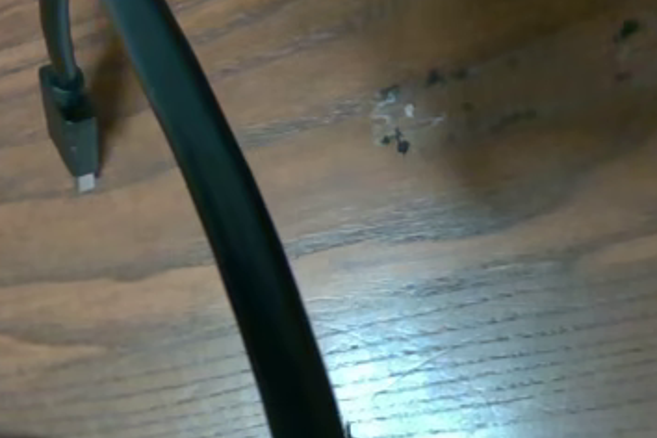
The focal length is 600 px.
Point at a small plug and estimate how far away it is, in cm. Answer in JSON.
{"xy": [71, 123], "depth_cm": 15.3}
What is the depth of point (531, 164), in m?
0.140
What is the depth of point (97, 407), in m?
0.191
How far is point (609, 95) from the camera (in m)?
0.132
